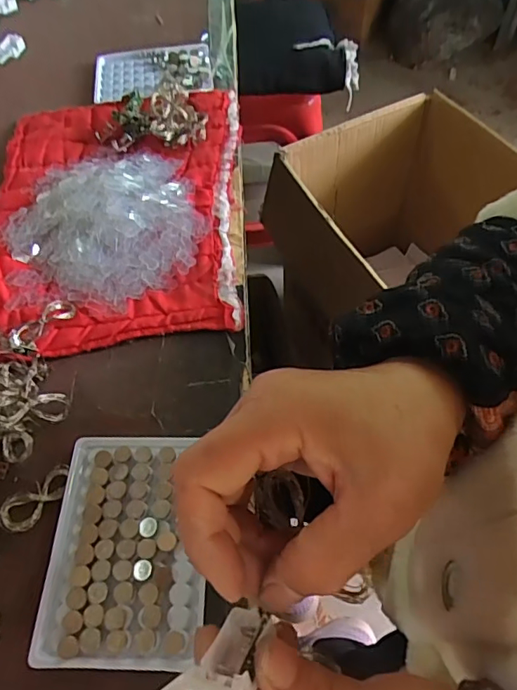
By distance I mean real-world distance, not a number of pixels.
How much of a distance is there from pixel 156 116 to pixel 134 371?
273 mm

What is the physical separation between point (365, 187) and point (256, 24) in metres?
0.40

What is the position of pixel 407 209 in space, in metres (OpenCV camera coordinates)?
(0.308, -0.281, 1.039)

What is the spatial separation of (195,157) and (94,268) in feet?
0.52

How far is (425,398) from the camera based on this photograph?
0.636 feet

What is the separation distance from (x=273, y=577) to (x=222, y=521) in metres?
0.03

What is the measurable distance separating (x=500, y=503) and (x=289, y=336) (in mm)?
841

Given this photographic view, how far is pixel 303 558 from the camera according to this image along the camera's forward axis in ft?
0.57

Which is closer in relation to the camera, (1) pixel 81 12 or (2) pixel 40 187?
(2) pixel 40 187

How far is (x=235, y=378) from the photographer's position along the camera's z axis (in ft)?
1.21

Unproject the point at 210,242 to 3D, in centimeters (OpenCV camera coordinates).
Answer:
(-4.1, -8.8, 43.0)

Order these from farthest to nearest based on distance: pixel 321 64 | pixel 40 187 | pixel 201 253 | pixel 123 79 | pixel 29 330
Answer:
pixel 321 64 > pixel 123 79 > pixel 40 187 > pixel 201 253 > pixel 29 330

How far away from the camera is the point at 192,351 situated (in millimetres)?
382

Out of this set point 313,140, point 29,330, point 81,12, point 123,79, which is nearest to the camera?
point 29,330

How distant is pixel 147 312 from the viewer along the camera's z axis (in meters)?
0.39

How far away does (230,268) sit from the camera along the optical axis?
1.360 ft

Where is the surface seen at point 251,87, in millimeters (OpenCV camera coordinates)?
(-12, -479, 930)

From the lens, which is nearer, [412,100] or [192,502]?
[192,502]

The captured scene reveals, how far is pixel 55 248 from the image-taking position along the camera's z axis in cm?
42.7

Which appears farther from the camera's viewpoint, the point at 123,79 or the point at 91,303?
the point at 123,79

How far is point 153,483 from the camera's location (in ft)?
1.06

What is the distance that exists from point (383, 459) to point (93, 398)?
250 millimetres

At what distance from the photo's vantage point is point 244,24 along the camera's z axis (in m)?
0.95
